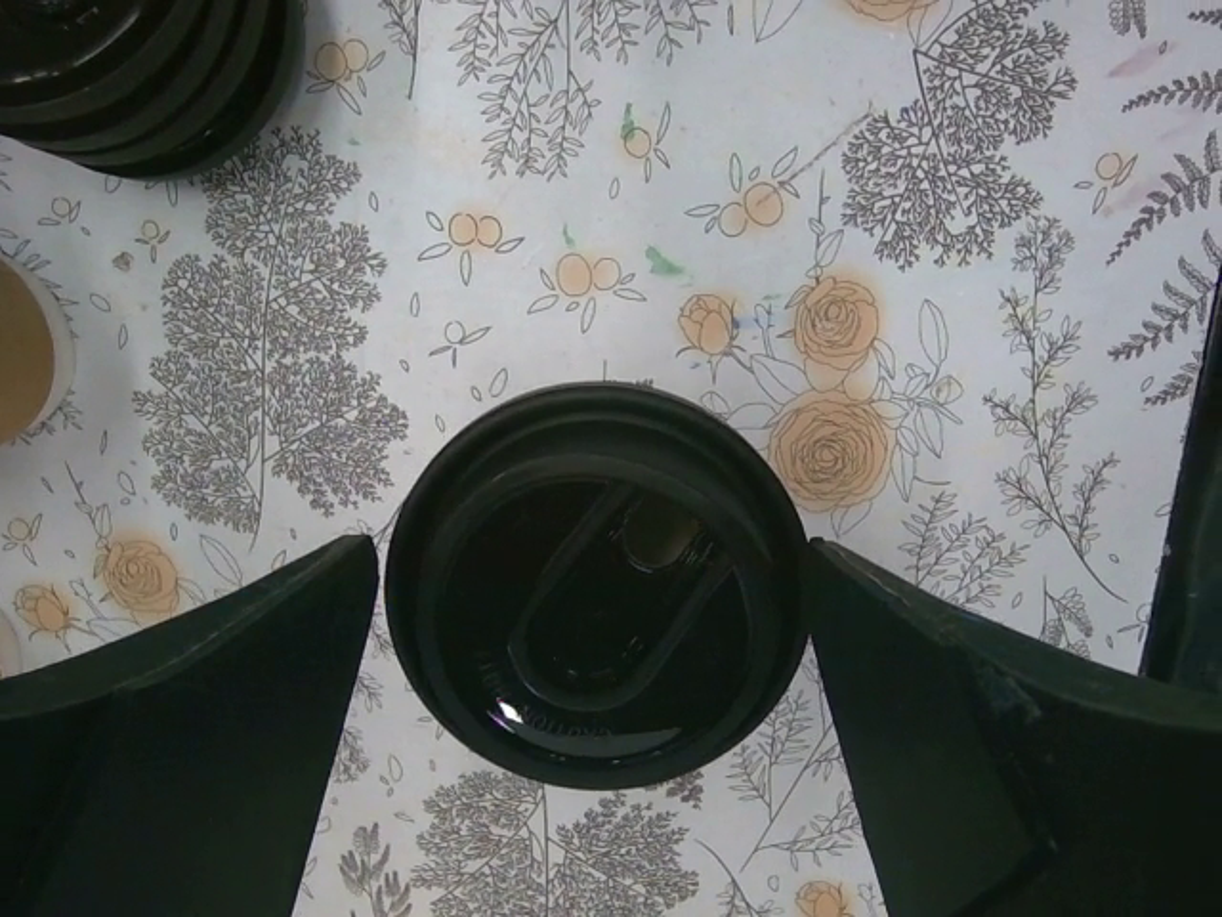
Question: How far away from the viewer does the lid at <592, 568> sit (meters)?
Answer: 0.143 meters

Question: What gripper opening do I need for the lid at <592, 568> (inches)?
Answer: 3.2 inches

